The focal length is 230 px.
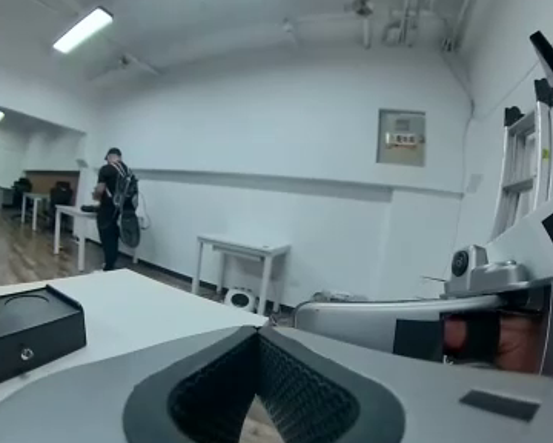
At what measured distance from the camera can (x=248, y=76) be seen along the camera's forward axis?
251.6 centimetres

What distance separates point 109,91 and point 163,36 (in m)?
1.856

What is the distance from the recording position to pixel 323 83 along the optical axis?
7.398ft

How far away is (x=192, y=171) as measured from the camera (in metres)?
2.771

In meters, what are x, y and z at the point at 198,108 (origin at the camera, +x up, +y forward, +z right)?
(1.473, 2.725, -0.990)

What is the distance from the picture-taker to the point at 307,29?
2.119m

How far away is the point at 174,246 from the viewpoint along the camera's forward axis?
9.647 feet

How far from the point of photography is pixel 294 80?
2.349 meters

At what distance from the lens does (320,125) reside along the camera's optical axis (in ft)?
7.485

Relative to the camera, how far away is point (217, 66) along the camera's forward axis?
264.2 centimetres

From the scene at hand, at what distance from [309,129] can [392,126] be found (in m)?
0.825

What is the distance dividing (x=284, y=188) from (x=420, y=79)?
1816 millimetres

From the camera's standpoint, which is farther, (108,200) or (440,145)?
(108,200)

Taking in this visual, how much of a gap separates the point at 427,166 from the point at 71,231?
571.1cm

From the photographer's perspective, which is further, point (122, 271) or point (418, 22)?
point (418, 22)

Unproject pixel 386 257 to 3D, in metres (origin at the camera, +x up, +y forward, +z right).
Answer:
(-0.345, 2.127, 1.045)

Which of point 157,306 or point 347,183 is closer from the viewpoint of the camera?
point 157,306
